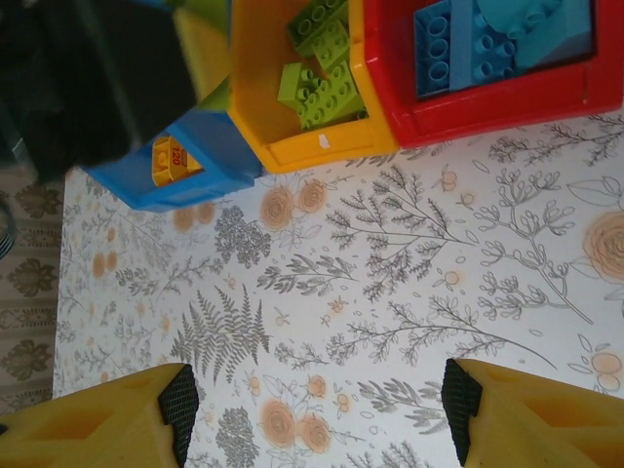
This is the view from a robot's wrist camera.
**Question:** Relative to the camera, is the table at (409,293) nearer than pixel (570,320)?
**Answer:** No

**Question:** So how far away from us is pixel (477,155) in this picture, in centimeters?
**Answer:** 25.6 centimeters

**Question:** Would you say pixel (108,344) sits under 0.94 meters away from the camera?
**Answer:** Yes

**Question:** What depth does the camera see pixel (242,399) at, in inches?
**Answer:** 14.4 inches

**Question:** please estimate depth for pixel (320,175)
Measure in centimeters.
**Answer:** 33.4 centimeters

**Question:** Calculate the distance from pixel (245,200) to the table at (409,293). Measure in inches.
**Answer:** 7.7 inches

